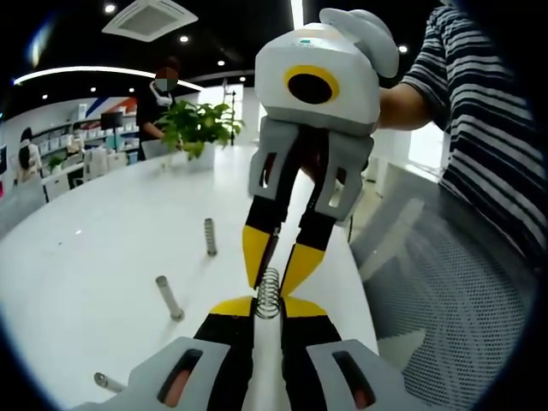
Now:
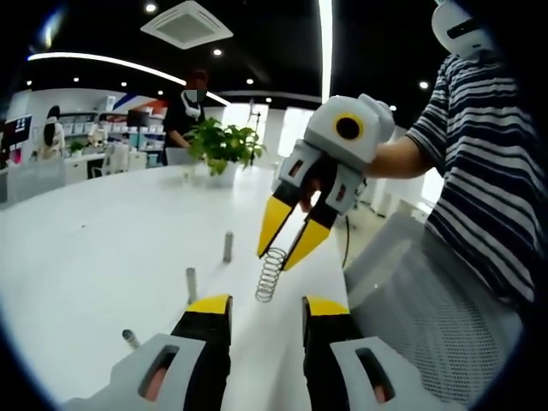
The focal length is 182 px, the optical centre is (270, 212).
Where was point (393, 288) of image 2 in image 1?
[408, 258]
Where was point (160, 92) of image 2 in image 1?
[131, 90]
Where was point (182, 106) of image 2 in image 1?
[153, 97]
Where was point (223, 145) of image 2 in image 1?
[198, 127]
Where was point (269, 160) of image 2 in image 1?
[249, 137]
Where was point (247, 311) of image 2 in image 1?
hidden
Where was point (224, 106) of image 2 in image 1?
[198, 92]
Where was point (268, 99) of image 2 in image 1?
[242, 78]
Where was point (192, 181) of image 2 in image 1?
[170, 170]
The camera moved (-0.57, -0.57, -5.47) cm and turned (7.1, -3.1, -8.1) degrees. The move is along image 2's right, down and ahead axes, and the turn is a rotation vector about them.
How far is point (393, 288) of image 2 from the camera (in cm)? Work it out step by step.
In image 1: (408, 258)
Lens distortion: too large to triangulate
Depth: about 22.3 cm
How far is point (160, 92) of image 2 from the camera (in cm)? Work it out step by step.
In image 1: (131, 90)
Lens distortion: too large to triangulate
Depth: about 365.6 cm
